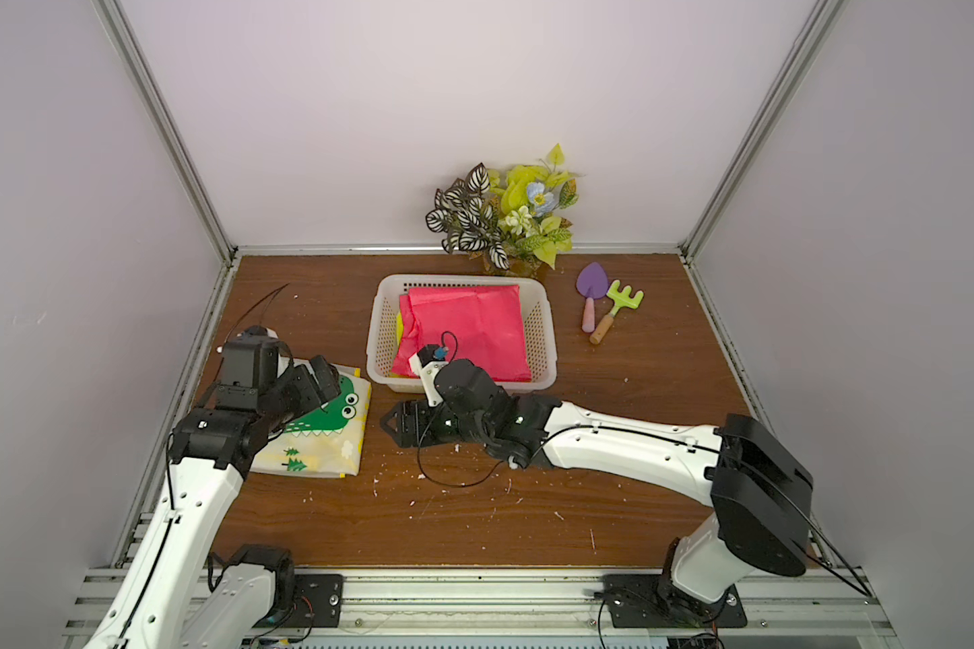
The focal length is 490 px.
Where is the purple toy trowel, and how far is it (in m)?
(592, 282), 1.159 m
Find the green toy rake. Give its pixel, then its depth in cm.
(620, 297), 113.4 cm
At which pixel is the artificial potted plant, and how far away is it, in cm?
(514, 219), 96.0 cm
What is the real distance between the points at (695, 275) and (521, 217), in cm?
58.5
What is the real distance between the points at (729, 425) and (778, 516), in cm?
8.3
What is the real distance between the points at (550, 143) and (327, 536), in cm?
87.5
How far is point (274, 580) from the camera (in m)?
0.646
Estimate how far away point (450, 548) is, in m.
0.805
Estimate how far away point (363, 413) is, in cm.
91.8
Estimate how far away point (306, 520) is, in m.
0.841
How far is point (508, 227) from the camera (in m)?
0.978
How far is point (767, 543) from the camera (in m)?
0.431
